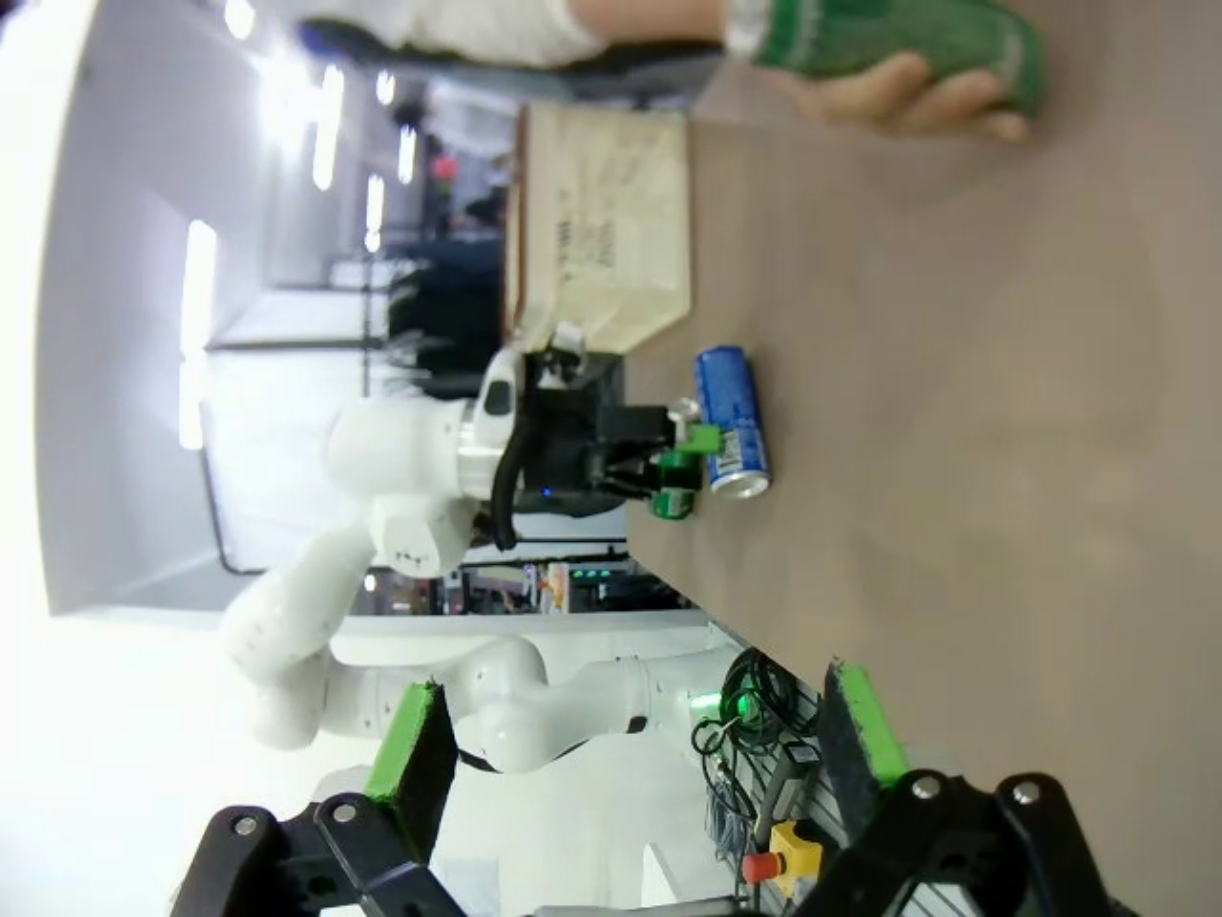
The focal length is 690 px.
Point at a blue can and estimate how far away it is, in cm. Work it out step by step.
Position in the image: (739, 476)
Edge pixels: (717, 349), (743, 497)
Apparent span = √((743 − 717)² + (497 − 349)²) = 150 px
True span ≈ 13.6 cm
Distance = focal length × true span ÷ apparent span = 690 × 13.6 ÷ 150 = 62.6 cm
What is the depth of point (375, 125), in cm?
334.2
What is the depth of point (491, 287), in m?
1.961
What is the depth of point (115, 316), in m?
1.967
